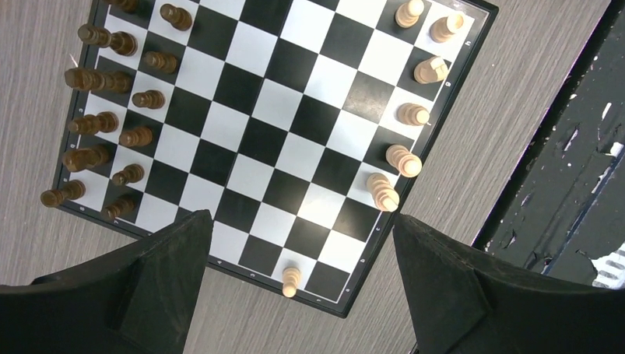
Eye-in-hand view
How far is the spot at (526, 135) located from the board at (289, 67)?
Estimated: 202 mm.
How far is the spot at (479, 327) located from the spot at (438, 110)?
Estimated: 211 mm.
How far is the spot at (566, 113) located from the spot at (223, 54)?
Estimated: 277 mm.
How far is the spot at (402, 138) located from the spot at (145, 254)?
Estimated: 216 mm.
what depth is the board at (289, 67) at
It's about 256 mm away.
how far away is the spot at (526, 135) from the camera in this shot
Close to 278 mm.
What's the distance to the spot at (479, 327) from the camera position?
Looks like 76 mm.
